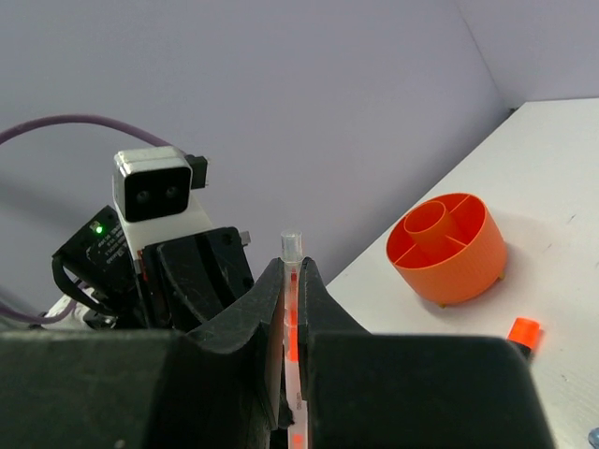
Q1. Looking at this photo, would you say the spot at pixel (329,319) is nearer to the camera than the spot at pixel (489,340)? True or false?
A1. False.

Q2. Looking at this photo, would you say the spot at pixel (313,132) is nearer to the camera than the spot at pixel (71,50)? True or false?
A2. False.

Q3. Looking at this photo, would you say the spot at pixel (197,282) is nearer to the camera than the spot at pixel (432,291)? True or false?
A3. True.

Q4. Work out how far the spot at pixel (272,36) is from the camera's viewpoint.
A4. 0.655m.

Q5. Taking depth into account, what's the distance between the spot at pixel (432,291) and the spot at pixel (329,319)?
A5. 0.441m.

Q6. Distance from the spot at pixel (197,282) to the spot at pixel (313,132)?
A6. 0.550m.

